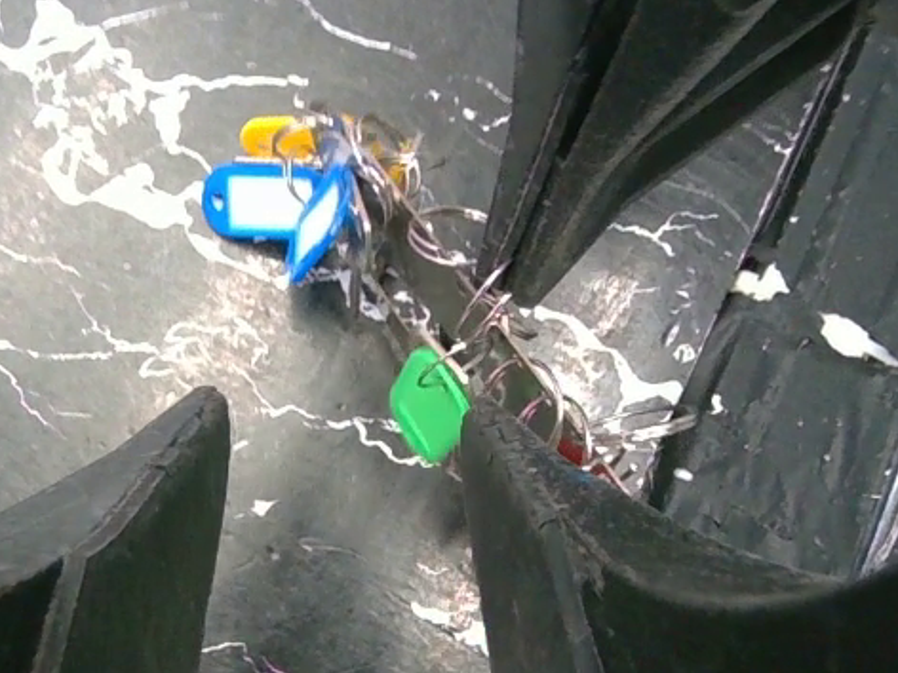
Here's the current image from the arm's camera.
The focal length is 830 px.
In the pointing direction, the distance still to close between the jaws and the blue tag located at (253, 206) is 4.1 in.
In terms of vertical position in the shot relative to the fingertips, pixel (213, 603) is further down.
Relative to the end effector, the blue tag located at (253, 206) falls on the left.
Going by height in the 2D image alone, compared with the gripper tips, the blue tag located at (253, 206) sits higher.
